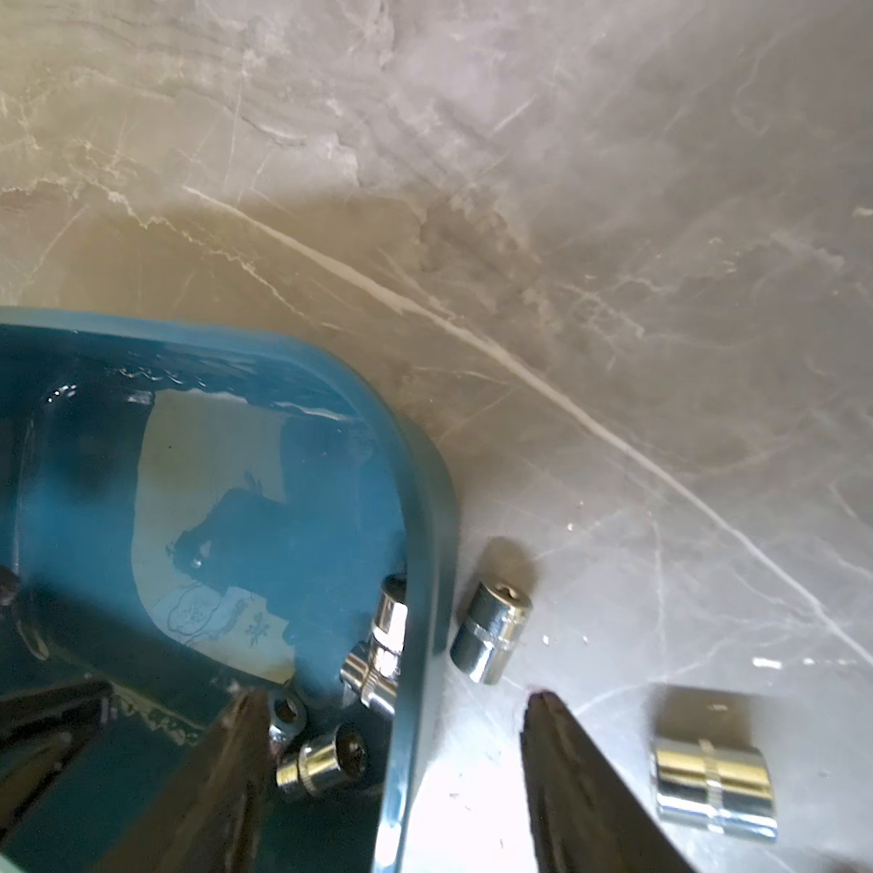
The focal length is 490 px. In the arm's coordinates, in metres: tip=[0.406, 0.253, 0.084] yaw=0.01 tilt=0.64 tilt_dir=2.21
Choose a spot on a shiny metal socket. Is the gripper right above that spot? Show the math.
Shiny metal socket: pixel (500, 607)
Spot straight below the gripper: (404, 695)
Gap right in the image: about 0.010 m
Gap up in the image: about 0.006 m
Image right, in the arm's axes = (cos(yaw), sin(yaw)) = (cos(0.01), sin(0.01)) = (1.000, 0.010)
Image up, in the arm's axes = (-sin(yaw), cos(yaw)) = (-0.010, 1.000)
Move = gap right * image right + gap up * image up = 0.010 * (1.000, 0.010) + 0.006 * (-0.010, 1.000) = (0.010, 0.006) m
Goal = tip + move = (0.406, 0.253) + (0.010, 0.006) = (0.416, 0.259) m
Distance to move = sqrt(0.010^2 + 0.006^2) = 0.012 m
Lined up (within 0.02 m)? 0.012 < 0.02, so yes
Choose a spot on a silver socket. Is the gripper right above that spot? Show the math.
Silver socket: pixel (325, 765)
Spot straight below the gripper: (404, 695)
Gap right in the image: about -0.050 m
Gap up in the image: about -0.052 m
Image right, in the arm's axes = (cos(yaw), sin(yaw)) = (cos(0.01), sin(0.01)) = (1.000, 0.010)
Image up, in the arm's axes = (-sin(yaw), cos(yaw)) = (-0.010, 1.000)
Move = gap right * image right + gap up * image up = -0.050 * (1.000, 0.010) + (-0.052) * (-0.010, 1.000) = (-0.049, -0.052) m
Goal = tip + move = (0.406, 0.253) + (-0.049, -0.052) = (0.357, 0.201) m
Distance to move = sqrt((-0.049)^2 + (-0.052)^2) = 0.071 m
Lined up (within 0.02 m)? 0.071 >= 0.02, so no
